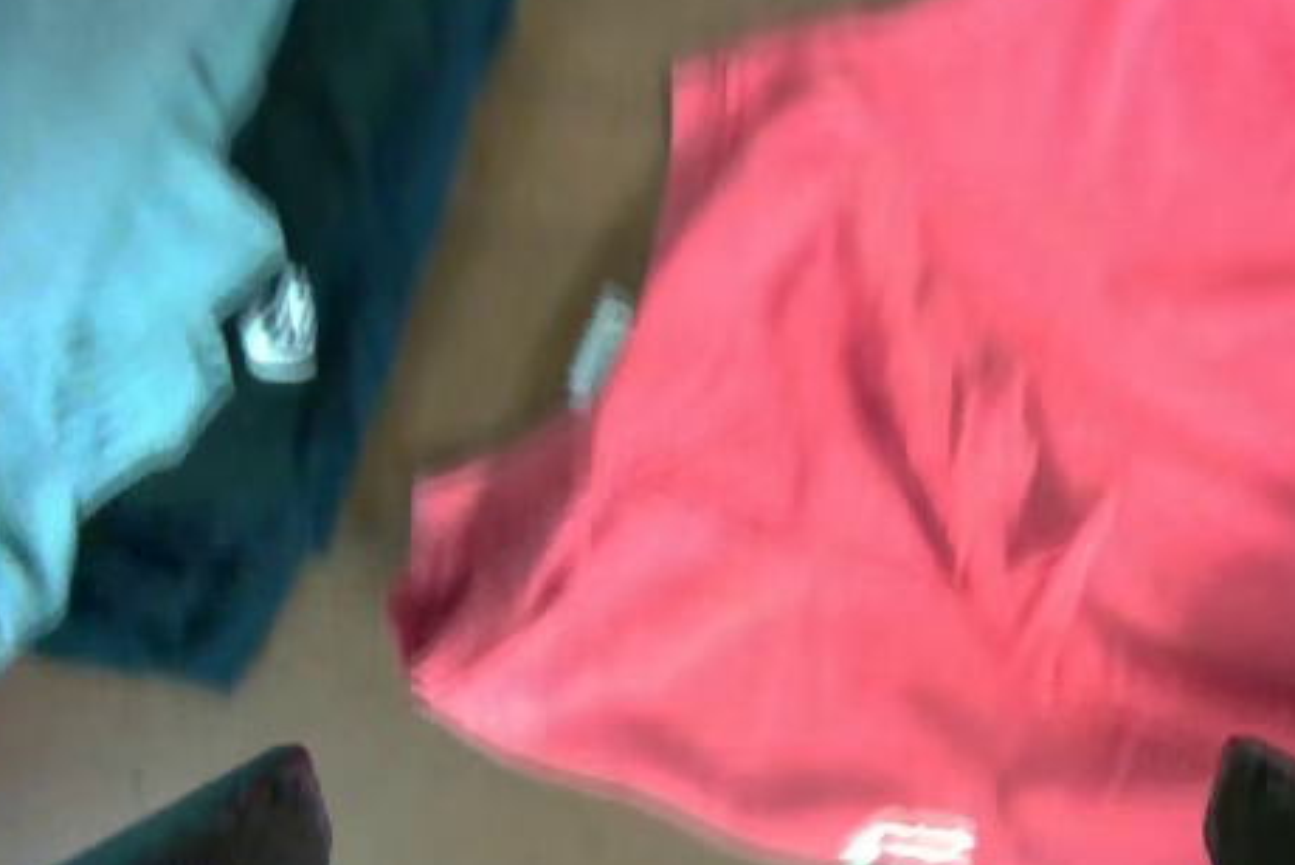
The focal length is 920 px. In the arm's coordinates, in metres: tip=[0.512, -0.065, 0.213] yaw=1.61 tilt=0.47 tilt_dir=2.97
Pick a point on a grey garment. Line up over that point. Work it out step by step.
Grey garment: at (74, 238)
Going straight down, the gripper lands at: (703, 567)
Offset right in the picture ~ -0.148 m
Offset up in the picture ~ 0.085 m
Picture right, in the arm's axes = (cos(yaw), sin(yaw)) = (cos(1.61), sin(1.61)) = (-0.039, 0.999)
Picture up, in the arm's axes = (-sin(yaw), cos(yaw)) = (-0.999, -0.039)
Move = offset right * picture right + offset up * picture up = -0.148 * (-0.039, 0.999) + 0.085 * (-0.999, -0.039) = (-0.079, -0.151) m
Target = tip + move = (0.512, -0.065) + (-0.079, -0.151) = (0.433, -0.216) m
Length of the move = sqrt((-0.079)**2 + (-0.151)**2) = 0.170 m
Already lined up (within 0.02 m)? 0.170 >= 0.02, so no
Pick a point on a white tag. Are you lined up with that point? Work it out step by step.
White tag: at (612, 319)
Going straight down, the gripper lands at: (703, 567)
Offset right in the picture ~ -0.031 m
Offset up in the picture ~ 0.082 m
Picture right, in the arm's axes = (cos(yaw), sin(yaw)) = (cos(1.61), sin(1.61)) = (-0.039, 0.999)
Picture up, in the arm's axes = (-sin(yaw), cos(yaw)) = (-0.999, -0.039)
Move = offset right * picture right + offset up * picture up = -0.031 * (-0.039, 0.999) + 0.082 * (-0.999, -0.039) = (-0.081, -0.034) m
Target = tip + move = (0.512, -0.065) + (-0.081, -0.034) = (0.431, -0.099) m
Length of the move = sqrt((-0.081)**2 + (-0.034)**2) = 0.088 m
Lined up (within 0.02 m)? 0.088 >= 0.02, so no
